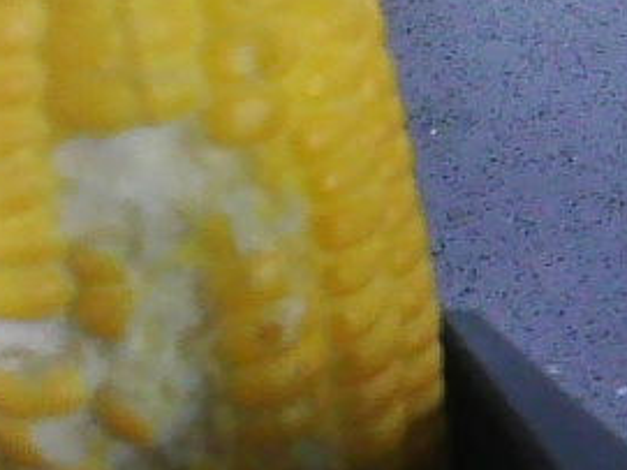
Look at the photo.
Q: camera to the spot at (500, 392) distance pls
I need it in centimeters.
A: I'd estimate 9.8 centimeters.
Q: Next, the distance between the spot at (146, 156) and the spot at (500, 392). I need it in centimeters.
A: 3.6 centimeters
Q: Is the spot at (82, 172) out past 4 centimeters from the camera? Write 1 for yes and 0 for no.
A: 1
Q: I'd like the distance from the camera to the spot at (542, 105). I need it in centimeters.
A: Depth: 45.4 centimeters.
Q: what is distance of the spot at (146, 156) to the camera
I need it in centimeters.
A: Around 8.5 centimeters.
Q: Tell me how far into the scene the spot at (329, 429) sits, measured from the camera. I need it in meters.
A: Its depth is about 0.096 meters.
